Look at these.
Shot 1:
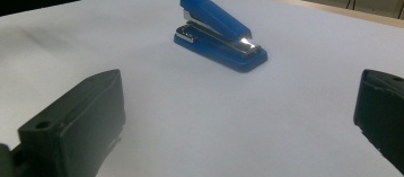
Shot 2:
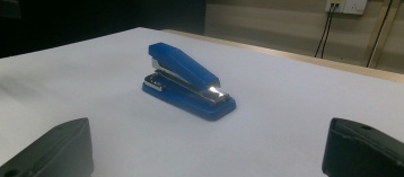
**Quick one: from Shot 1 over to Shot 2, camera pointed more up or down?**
up

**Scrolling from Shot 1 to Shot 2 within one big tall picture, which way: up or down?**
up

